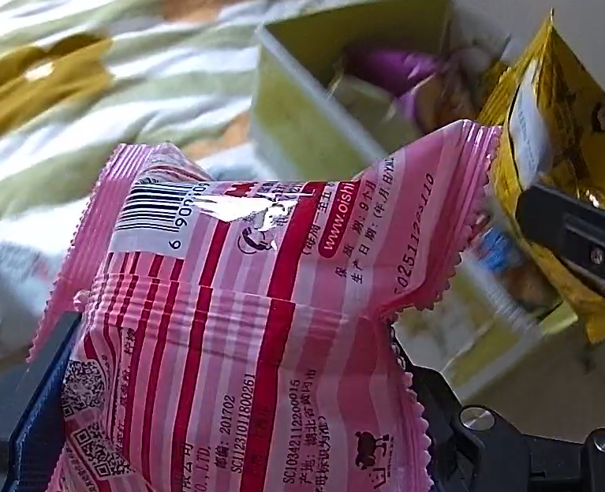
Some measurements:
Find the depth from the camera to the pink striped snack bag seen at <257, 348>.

0.084 metres

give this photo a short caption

gripper holding a packet near an open box

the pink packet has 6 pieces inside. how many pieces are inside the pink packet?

6 pieces

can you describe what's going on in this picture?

a pink striped packet with its printed back facing the camera is held up close between dark gripper parts. behind it there's an open pale box with some colorful packets in it, and a shiny yellow packet sits off to the right. the top left shows fabric with green and white stripes and a big yellow-brown flower.

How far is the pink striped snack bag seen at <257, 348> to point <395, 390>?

0.027 metres

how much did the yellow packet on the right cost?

can't tell its price from the photo.

